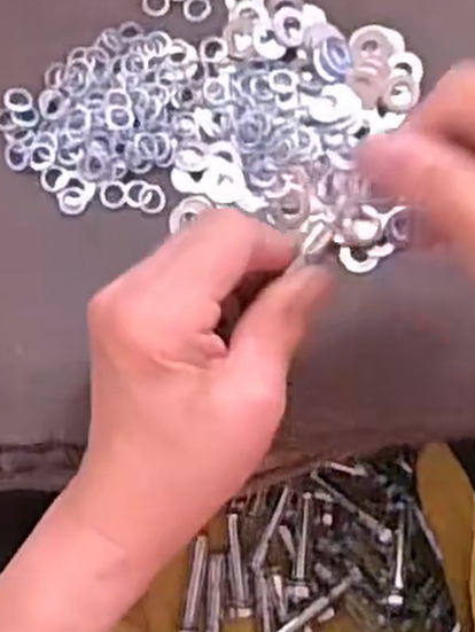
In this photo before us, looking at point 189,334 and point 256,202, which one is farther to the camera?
point 256,202

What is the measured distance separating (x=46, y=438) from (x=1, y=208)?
3.86 inches

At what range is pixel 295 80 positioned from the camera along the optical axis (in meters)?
0.378

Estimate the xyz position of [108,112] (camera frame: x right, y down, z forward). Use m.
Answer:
(-0.054, -0.084, 0.362)

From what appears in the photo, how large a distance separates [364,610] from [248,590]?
6.6 centimetres

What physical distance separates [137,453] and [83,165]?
0.143m

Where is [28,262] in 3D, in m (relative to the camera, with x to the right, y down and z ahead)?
(-0.087, -0.022, 0.356)

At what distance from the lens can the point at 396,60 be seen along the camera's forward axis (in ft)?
1.267

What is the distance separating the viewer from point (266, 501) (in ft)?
1.574

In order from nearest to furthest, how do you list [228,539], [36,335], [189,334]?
[189,334] → [36,335] → [228,539]

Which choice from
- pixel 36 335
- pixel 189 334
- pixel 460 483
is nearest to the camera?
pixel 189 334

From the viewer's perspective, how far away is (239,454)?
283 millimetres

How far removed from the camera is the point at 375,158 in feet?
0.875

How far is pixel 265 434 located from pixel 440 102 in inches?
4.60

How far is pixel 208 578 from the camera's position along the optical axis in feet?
1.554

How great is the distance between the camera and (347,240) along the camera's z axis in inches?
14.72

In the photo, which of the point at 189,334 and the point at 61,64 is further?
the point at 61,64

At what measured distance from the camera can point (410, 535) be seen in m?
0.480

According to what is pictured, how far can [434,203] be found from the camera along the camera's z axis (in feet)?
0.868

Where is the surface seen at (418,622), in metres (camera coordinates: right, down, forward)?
(0.102, 0.173, 0.485)

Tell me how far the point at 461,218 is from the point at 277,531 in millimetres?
267

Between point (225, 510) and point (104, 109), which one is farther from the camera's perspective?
point (225, 510)

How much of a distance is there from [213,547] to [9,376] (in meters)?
0.186
